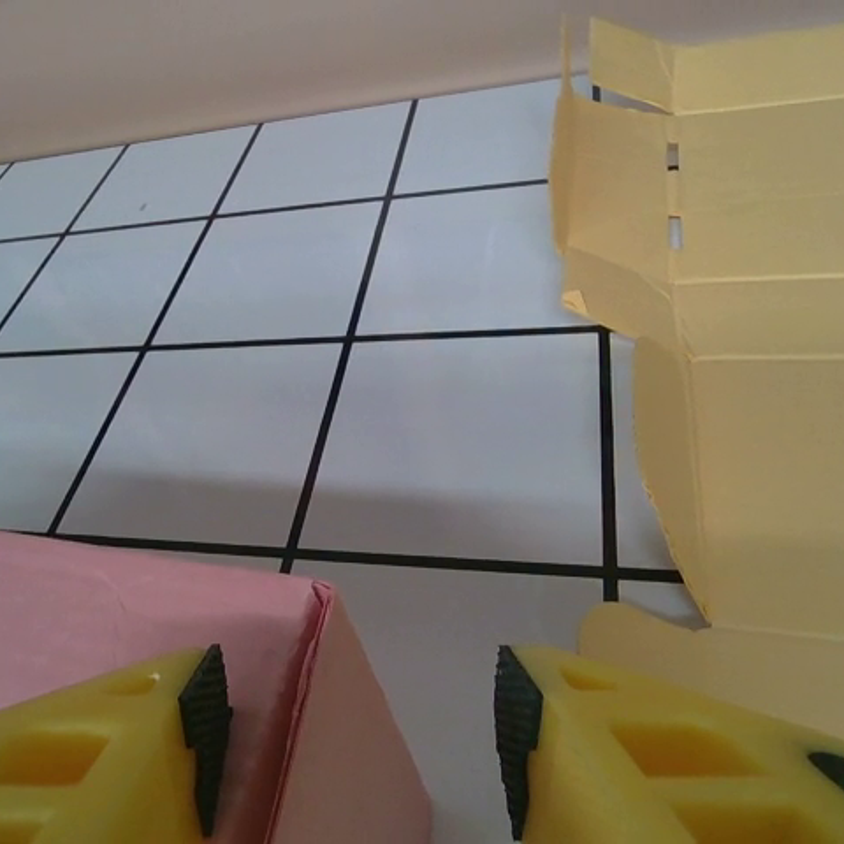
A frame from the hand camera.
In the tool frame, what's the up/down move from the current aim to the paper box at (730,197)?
Up by 0.032m

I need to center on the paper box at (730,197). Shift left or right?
Right

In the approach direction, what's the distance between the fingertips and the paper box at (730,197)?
0.221m

